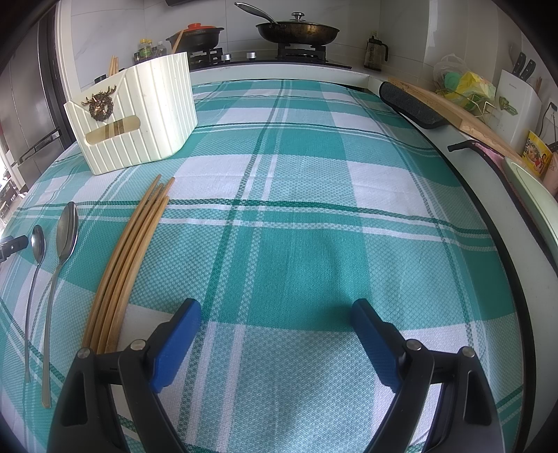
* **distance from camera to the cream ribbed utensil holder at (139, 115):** 17 centimeters
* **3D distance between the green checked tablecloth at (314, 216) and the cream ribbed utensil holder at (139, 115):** 21 centimeters
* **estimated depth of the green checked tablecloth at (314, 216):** 16 centimeters
